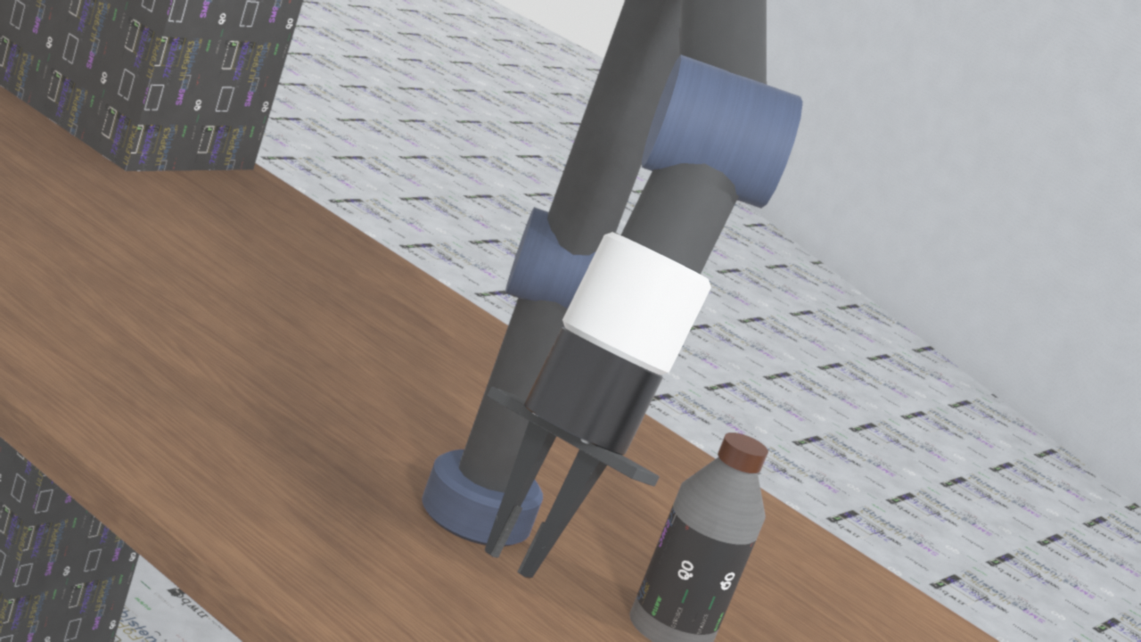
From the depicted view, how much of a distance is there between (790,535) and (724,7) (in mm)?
585

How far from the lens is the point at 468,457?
1292 millimetres

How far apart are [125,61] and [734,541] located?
798 mm

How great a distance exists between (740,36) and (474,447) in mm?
407

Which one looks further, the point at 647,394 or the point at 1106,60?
the point at 1106,60

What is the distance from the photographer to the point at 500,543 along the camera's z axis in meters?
0.98

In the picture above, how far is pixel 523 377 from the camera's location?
1.26 meters

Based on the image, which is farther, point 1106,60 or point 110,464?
point 1106,60

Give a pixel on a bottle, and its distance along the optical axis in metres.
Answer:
(703, 547), 1.218 metres

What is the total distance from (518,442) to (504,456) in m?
0.01

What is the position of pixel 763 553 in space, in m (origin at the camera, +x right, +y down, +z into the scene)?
(0.144, 0.173, 1.429)

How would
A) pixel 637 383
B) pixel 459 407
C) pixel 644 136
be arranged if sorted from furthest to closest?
pixel 459 407 > pixel 644 136 > pixel 637 383

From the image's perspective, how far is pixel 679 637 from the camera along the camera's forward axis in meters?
1.24

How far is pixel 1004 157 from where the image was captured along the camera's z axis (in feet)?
15.37

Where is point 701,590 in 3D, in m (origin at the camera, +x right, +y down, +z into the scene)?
(0.084, 0.173, 1.227)

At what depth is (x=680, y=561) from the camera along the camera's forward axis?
122.6cm

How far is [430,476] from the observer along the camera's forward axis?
4.285 ft

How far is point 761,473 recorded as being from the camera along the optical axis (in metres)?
3.67
